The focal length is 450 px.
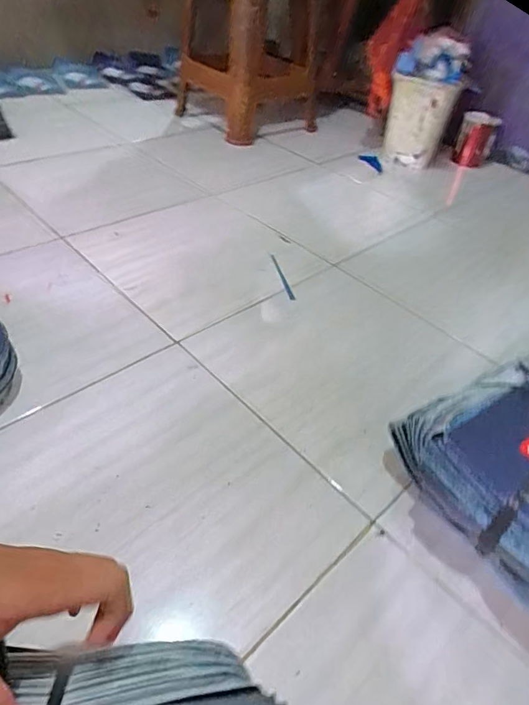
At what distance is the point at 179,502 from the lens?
539mm

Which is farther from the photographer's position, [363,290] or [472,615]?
[363,290]

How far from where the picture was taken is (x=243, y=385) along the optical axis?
67.7 centimetres

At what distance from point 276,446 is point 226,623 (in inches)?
8.61

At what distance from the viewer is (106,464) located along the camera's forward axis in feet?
1.850

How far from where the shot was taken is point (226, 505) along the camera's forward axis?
543 mm

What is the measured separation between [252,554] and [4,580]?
0.270m

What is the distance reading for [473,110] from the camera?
1331 millimetres

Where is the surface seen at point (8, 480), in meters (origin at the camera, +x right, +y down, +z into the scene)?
(-0.299, 0.149, 0.531)

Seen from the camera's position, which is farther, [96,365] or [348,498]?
[96,365]

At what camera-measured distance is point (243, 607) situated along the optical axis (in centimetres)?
46.6

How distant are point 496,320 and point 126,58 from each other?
1834 mm

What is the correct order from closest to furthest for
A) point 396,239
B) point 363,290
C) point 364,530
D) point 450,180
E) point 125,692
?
1. point 125,692
2. point 364,530
3. point 363,290
4. point 396,239
5. point 450,180

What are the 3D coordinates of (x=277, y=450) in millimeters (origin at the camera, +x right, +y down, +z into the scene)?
(18, 130, 604)

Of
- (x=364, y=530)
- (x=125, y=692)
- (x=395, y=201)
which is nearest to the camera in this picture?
(x=125, y=692)

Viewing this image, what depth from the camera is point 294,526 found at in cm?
53.0

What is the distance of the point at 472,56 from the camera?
1231 mm

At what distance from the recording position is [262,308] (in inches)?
32.09

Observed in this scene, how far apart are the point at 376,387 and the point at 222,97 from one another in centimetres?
111.5

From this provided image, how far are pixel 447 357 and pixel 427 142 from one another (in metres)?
0.832

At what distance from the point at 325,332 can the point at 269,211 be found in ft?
1.377

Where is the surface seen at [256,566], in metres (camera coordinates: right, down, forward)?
(-0.009, 0.233, 0.496)

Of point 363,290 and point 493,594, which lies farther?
point 363,290
